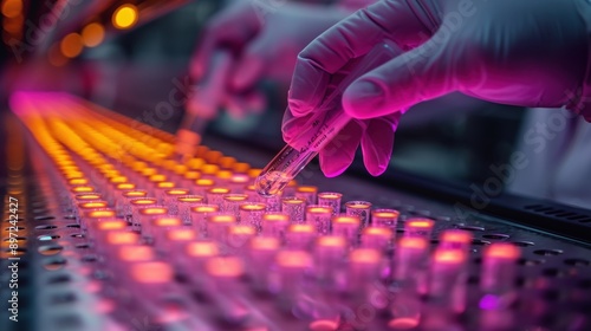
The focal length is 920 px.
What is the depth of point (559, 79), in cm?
40.5
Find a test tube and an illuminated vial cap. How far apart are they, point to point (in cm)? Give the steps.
Test tube: pixel (318, 128), depth: about 41.6 cm
Illuminated vial cap: pixel (151, 272), depth: about 30.9 cm
Difference in the image plane: about 7.9 cm
Depth difference = 41.6 - 30.9 = 10.7 cm
Straight-line distance = sqrt(difference in the image plane^2 + depth difference^2) = sqrt(7.9^2 + 10.7^2) = 13.3 cm
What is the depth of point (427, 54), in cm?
39.0
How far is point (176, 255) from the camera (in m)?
0.336
